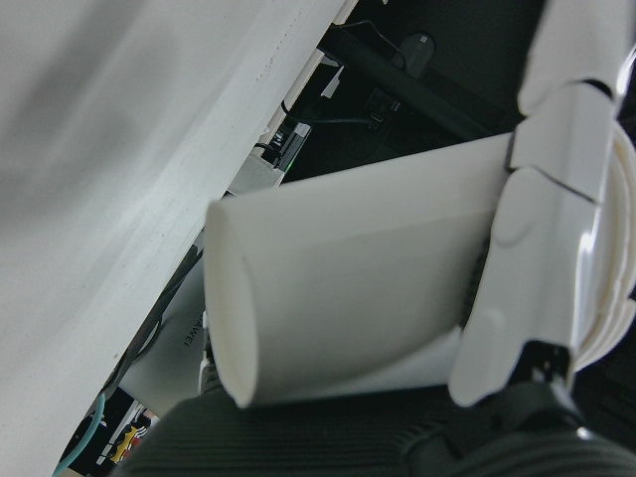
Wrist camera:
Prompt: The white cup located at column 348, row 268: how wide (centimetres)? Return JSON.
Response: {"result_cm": 5.0}

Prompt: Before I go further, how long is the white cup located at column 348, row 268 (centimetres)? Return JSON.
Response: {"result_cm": 7.0}

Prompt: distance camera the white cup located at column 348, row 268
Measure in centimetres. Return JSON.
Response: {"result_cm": 10.5}

